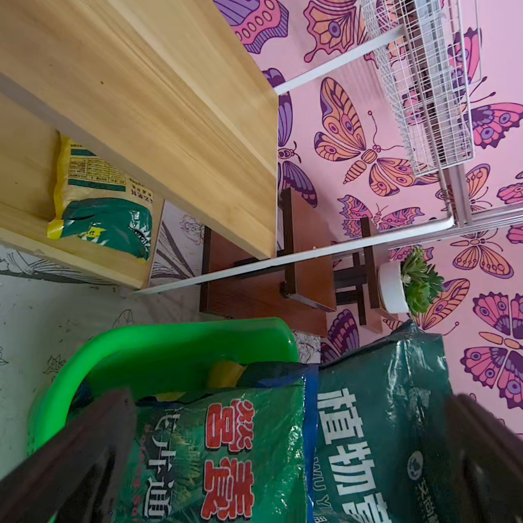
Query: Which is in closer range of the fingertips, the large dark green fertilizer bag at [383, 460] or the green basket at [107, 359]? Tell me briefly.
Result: Nearer: the large dark green fertilizer bag
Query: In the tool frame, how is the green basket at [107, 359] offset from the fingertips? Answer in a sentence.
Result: It's 15.3 cm left, 13.1 cm down and 13.7 cm forward in the gripper's frame.
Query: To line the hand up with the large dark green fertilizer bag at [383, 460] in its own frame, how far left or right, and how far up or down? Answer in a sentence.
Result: Shift 7.1 cm right and 16.8 cm down.
